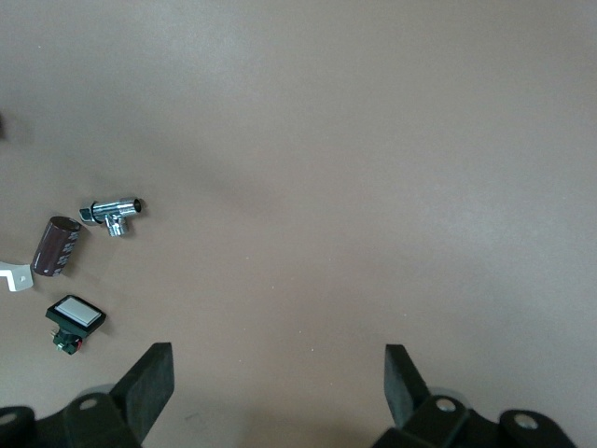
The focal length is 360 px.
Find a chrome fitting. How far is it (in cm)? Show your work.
Location: (96, 214)
Edges: (110, 203), (110, 235)
Size in pixels = 235 - 203 = 32 px
Real size ≈ 3.5 cm
Depth = focal length × real size / size in pixels = 360 × 3.5 / 32 = 39.4 cm
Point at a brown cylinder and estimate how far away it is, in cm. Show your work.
Location: (61, 233)
Edges: (44, 274), (68, 218)
Size in pixels = √((68 - 44)² + (274 - 218)²) = 61 px
Real size ≈ 6.6 cm
Depth = focal length × real size / size in pixels = 360 × 6.6 / 61 = 39.0 cm
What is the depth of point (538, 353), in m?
0.387
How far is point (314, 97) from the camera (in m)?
0.352
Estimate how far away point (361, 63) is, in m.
0.342
